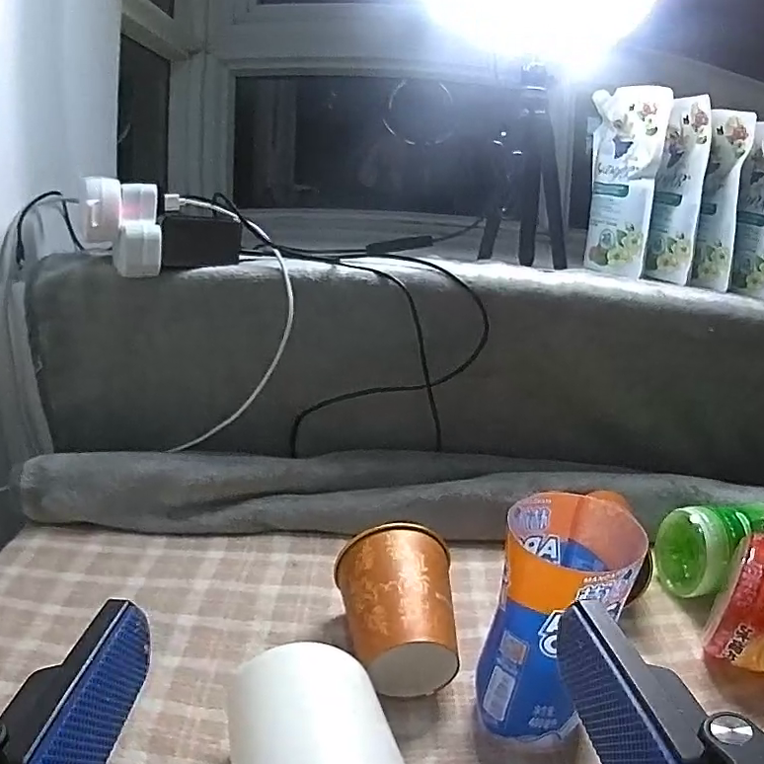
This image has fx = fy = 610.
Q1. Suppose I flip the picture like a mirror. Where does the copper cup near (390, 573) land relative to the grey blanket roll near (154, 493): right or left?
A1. left

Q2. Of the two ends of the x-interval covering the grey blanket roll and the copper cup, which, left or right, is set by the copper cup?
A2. right

